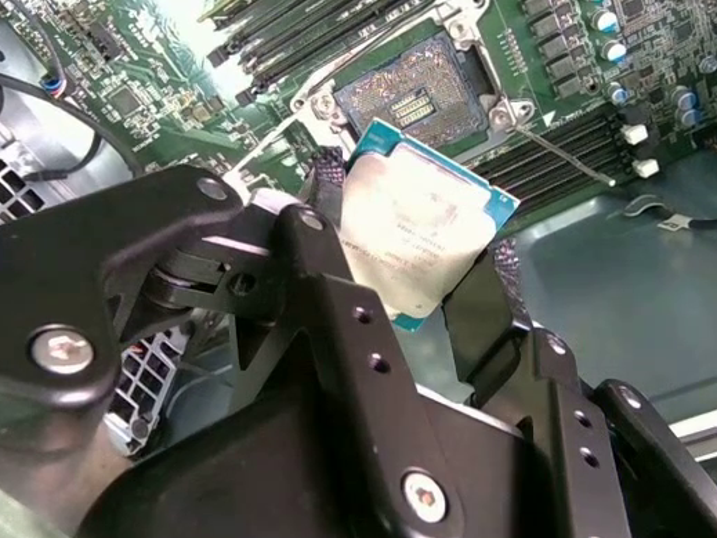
**Need to know the nearer one: point (x=441, y=89) or the cpu @ (x=419, y=233).**
cpu @ (x=419, y=233)

**What's the camera's distance to point (x=618, y=61) (cm)? Number only.**
24.6

**What's the distance to point (x=173, y=226) from the camera position (cm)? Number only.**
9.0

**Farther one, point (x=662, y=285) or point (x=152, y=378)?**
point (x=152, y=378)

**Out of point (x=648, y=237) and point (x=300, y=263), which one is the farther away?**
point (x=648, y=237)

**Distance from the cpu @ (x=419, y=233) to point (x=173, y=226) (cm)? Number only.**
7.1

**Compute the norm of the vector from point (x=441, y=89) to point (x=152, y=378). Measure in cm. Number only.**
23.3

